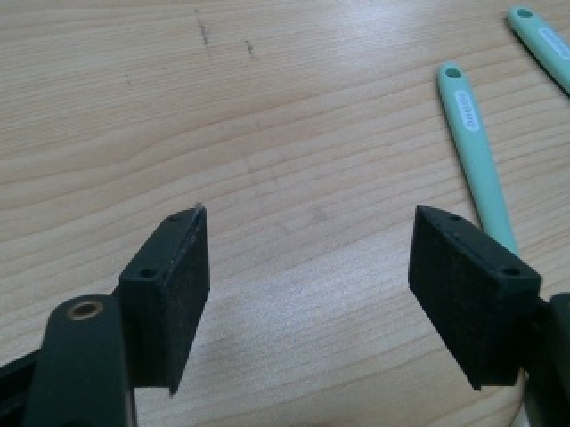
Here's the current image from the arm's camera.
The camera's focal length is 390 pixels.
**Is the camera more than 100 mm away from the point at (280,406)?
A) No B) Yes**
B

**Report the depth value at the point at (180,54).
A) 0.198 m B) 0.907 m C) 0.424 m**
A

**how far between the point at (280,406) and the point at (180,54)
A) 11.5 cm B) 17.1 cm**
B

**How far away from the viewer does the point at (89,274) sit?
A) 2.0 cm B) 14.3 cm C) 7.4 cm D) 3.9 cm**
B

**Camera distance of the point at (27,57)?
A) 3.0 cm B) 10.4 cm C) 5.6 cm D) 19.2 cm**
D

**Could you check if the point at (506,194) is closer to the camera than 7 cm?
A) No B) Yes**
A

